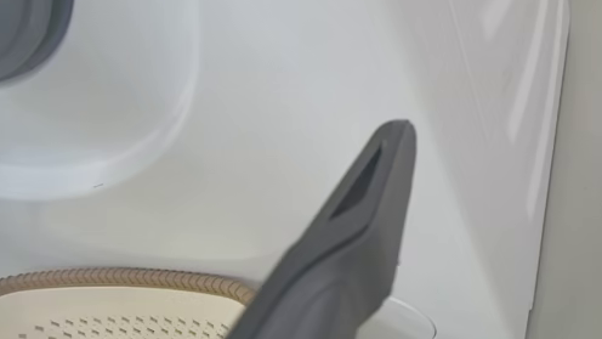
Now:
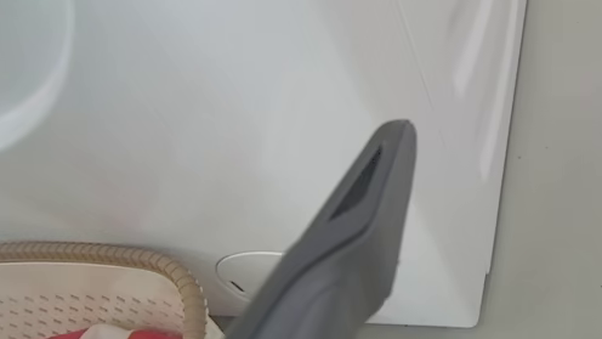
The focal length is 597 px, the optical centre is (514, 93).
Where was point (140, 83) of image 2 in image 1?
[244, 135]
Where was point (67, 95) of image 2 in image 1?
[178, 142]
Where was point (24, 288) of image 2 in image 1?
[109, 309]
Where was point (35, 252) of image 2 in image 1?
[124, 276]
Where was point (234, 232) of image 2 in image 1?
hidden
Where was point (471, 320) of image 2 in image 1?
out of view
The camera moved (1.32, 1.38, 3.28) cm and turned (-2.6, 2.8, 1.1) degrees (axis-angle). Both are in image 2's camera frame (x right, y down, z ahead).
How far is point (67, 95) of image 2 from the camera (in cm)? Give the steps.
Match in image 1: (178, 142)
Lens distortion: too large to triangulate
Depth by eye ≈ 25.7 cm
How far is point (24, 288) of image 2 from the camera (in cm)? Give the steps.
Match in image 1: (109, 309)
Lens distortion: too large to triangulate
Depth by eye ≈ 38.8 cm
